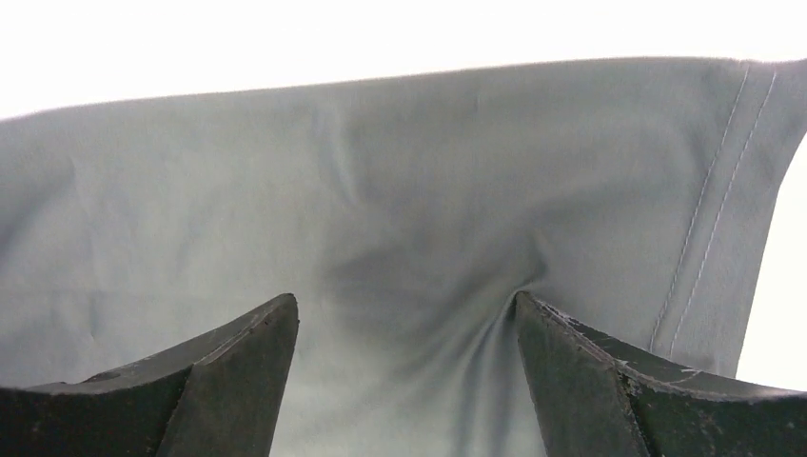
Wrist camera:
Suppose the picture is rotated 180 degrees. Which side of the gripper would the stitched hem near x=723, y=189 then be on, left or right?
left

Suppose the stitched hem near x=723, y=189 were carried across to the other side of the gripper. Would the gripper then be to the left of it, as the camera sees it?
no

